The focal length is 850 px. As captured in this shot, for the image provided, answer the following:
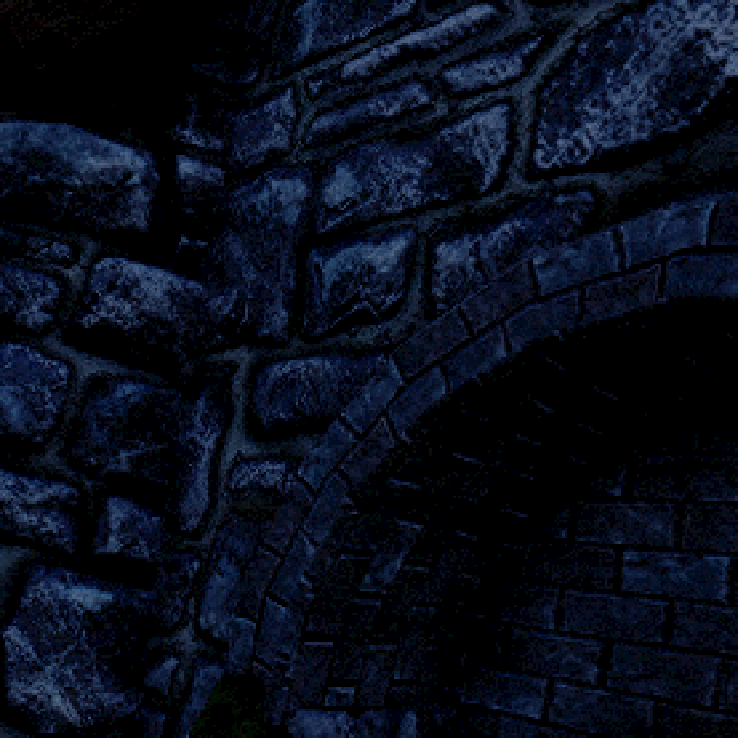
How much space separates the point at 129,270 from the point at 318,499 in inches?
63.2

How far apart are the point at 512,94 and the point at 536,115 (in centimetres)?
16

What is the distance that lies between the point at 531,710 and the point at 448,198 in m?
2.03

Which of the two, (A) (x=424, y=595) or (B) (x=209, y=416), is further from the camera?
(B) (x=209, y=416)

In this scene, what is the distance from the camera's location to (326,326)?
3.32m

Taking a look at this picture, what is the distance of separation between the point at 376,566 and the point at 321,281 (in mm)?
1126

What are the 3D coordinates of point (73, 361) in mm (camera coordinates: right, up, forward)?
(-1255, 2, 3888)

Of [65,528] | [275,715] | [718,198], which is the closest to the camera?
[718,198]

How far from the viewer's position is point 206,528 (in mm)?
3479

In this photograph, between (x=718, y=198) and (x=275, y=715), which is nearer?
(x=718, y=198)

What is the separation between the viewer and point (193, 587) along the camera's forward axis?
11.3 feet

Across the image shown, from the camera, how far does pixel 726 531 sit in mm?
2985

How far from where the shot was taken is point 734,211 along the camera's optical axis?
2182 mm

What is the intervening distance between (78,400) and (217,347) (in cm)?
63

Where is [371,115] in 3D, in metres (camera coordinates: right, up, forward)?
(0.03, 0.95, 3.50)

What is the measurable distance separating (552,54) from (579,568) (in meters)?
1.90

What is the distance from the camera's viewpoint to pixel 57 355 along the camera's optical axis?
392cm

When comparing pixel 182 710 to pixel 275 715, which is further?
pixel 182 710

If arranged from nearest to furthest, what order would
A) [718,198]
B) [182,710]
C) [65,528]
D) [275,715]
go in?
1. [718,198]
2. [275,715]
3. [182,710]
4. [65,528]

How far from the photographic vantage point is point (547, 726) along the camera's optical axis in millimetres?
3230

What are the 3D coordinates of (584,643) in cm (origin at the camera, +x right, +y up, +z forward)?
(87, -111, 323)

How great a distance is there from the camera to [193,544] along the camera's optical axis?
11.5 feet

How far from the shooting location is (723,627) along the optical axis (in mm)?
2876
